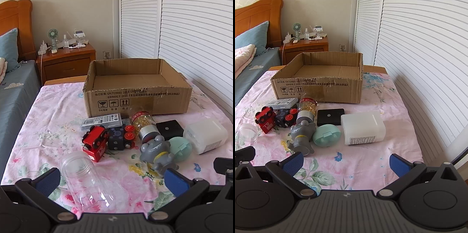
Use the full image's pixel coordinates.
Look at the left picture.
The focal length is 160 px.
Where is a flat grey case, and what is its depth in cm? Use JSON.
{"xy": [102, 119], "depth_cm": 34.1}
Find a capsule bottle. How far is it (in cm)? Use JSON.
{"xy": [143, 125], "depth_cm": 29.9}
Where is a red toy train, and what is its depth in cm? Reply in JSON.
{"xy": [94, 143], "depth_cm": 26.2}
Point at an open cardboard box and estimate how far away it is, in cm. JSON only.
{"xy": [137, 101], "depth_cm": 34.8}
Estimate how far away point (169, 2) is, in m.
0.585
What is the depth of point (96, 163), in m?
0.285
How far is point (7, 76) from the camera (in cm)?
89.6
